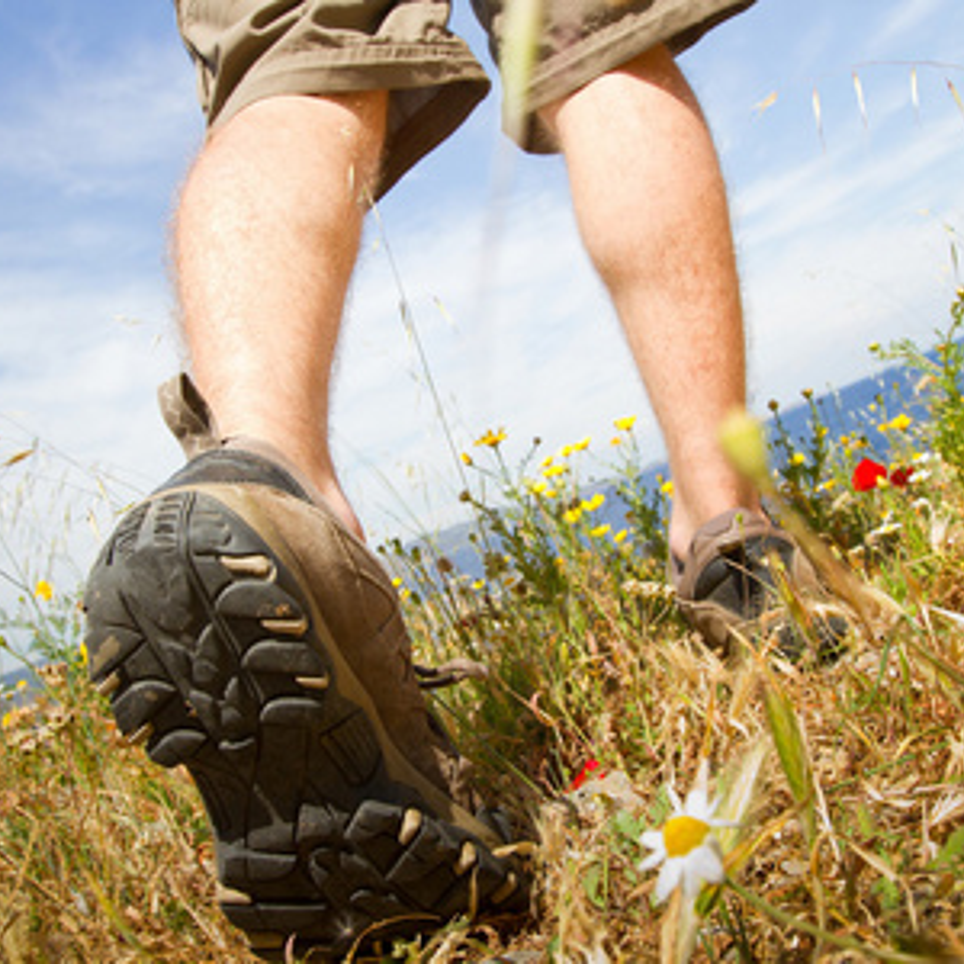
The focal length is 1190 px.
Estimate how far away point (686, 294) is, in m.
0.74
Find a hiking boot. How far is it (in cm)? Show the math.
Pixel: (290, 711)
Endpoints: (162, 486), (419, 930)
Size in pixels = √((419 - 162)² + (930 - 486)²) = 513 px
Actual size ≈ 22.2 cm
Depth = focal length × actual size / size in pixels = 1190 × 22.2 / 513 = 51.5 cm
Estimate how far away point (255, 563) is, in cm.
50.4
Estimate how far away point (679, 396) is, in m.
0.75
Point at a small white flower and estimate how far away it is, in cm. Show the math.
Pixel: (686, 843)
Endpoints: (663, 901), (705, 763)
Size in pixels = √((705 - 663)² + (901 - 763)²) = 144 px
Actual size ≈ 4.5 cm
Depth = focal length × actual size / size in pixels = 1190 × 4.5 / 144 = 37.2 cm
